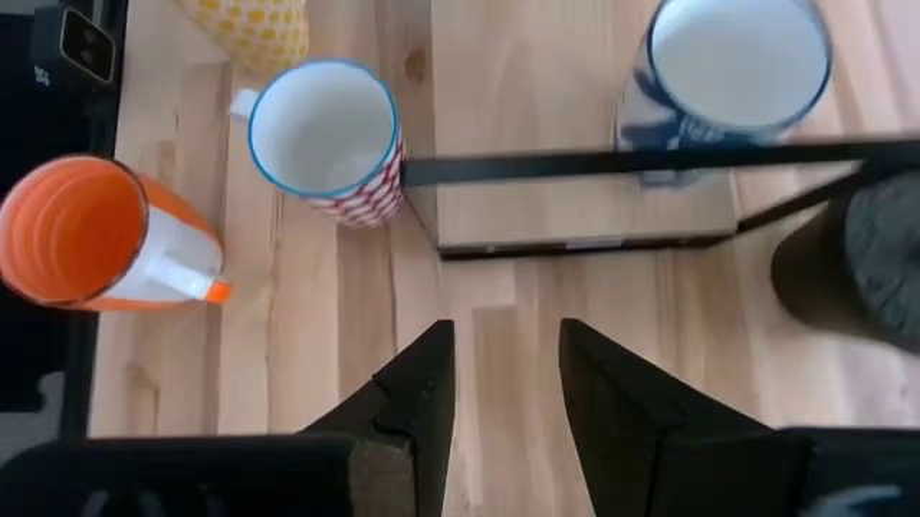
For the blue-patterned white mug at (729,76) to stay on its side of the gripper but get farther away, must it move right or left in the camera's view?
Options: right | left
right
Assuming grippers parked at each side edge of the image and the closer one picks things up, will the right gripper pick up the blue-patterned white mug at (729,76)?
Options: yes | no
yes
Would the horizontal pixel coordinate of the centre be larger than that of the orange-rimmed mug at (109,249)?
Options: no | yes
yes
